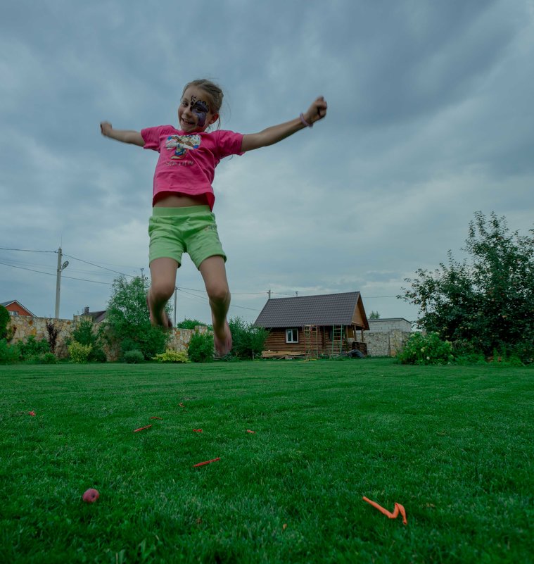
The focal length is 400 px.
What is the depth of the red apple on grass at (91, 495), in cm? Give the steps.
Endpoints: (82, 496), (99, 495)
Actual size ≈ 7.6 cm
Size in pixels = √((99 - 82)² + (496 - 495)²) = 17 px
Depth = focal length × actual size / size in pixels = 400 × 7.6 / 17 = 178.8 cm
